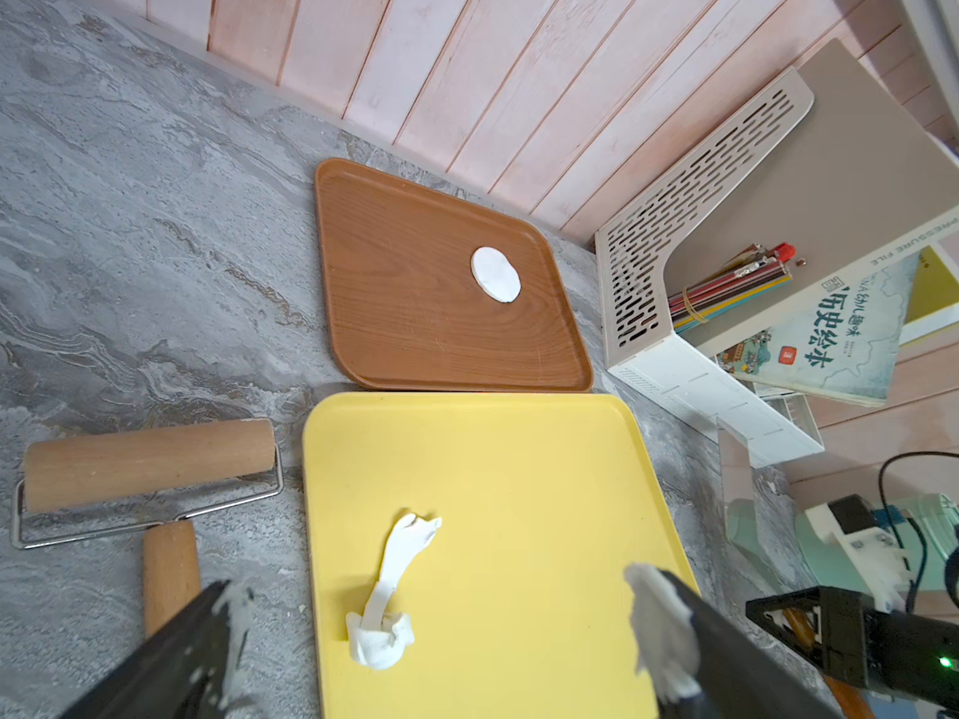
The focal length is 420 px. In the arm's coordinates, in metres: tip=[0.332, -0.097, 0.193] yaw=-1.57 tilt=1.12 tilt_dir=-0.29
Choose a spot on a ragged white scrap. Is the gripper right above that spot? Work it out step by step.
Ragged white scrap: at (381, 646)
Where the gripper would land: (267, 622)
Error right in the image ≈ 0.054 m
Error up in the image ≈ -0.010 m
Image right, in the arm's axes = (cos(yaw), sin(yaw)) = (cos(-1.57), sin(-1.57)) = (0.001, -1.000)
Image up, in the arm's axes = (-sin(yaw), cos(yaw)) = (1.000, 0.001)
Move = error right × image right + error up × image up = 0.054 × (0.001, -1.000) + (-0.010) × (1.000, 0.001) = (-0.010, -0.054) m
Target = tip + move = (0.332, -0.097) + (-0.010, -0.054) = (0.322, -0.151) m
Distance to move = √((-0.010)² + (-0.054)²) = 0.055 m
Lined up (within 0.02 m)? 0.055 ≥ 0.02, so no
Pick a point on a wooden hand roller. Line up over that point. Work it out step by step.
Wooden hand roller: at (147, 461)
Where the gripper would land: (267, 622)
Error right in the image ≈ -0.077 m
Error up in the image ≈ 0.062 m
Image right, in the arm's axes = (cos(yaw), sin(yaw)) = (cos(-1.57), sin(-1.57)) = (0.001, -1.000)
Image up, in the arm's axes = (-sin(yaw), cos(yaw)) = (1.000, 0.001)
Move = error right × image right + error up × image up = -0.077 × (0.001, -1.000) + 0.062 × (1.000, 0.001) = (0.062, 0.077) m
Target = tip + move = (0.332, -0.097) + (0.062, 0.077) = (0.394, -0.020) m
Distance to move = √(0.062² + 0.077²) = 0.099 m
Already lined up (within 0.02 m)? 0.099 ≥ 0.02, so no
